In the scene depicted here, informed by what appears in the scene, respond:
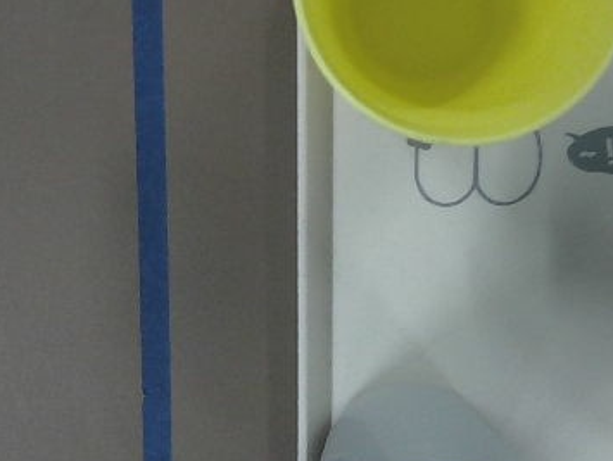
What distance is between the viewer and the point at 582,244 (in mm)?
268

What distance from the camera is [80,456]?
287 millimetres

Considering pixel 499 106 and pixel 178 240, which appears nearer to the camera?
pixel 499 106

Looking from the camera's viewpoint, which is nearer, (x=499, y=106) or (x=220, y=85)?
(x=499, y=106)

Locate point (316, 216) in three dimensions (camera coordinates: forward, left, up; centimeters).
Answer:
(26.9, -0.3, 0.5)

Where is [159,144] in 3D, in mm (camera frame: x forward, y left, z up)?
(267, 49, 29)

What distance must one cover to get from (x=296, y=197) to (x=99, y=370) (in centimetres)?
9.1

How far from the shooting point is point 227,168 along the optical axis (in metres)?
0.268

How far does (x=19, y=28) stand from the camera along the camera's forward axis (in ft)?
0.857

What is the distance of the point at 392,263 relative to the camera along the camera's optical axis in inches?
10.65

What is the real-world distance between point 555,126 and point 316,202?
82 millimetres

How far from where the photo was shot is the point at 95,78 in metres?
0.264

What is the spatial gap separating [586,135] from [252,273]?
12.0 centimetres

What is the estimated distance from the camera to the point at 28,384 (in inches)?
11.14

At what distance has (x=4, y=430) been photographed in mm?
286

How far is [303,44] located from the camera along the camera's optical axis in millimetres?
253

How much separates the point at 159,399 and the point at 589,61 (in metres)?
0.181

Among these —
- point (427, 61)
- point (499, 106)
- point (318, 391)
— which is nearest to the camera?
point (499, 106)

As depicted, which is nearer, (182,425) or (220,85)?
(220,85)

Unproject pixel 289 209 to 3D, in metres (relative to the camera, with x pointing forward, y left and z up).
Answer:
(0.269, 0.006, 0.007)

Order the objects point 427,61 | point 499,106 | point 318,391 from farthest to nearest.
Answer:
point 318,391
point 427,61
point 499,106

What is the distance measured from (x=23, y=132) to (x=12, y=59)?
0.024m

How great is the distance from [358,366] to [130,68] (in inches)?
4.97
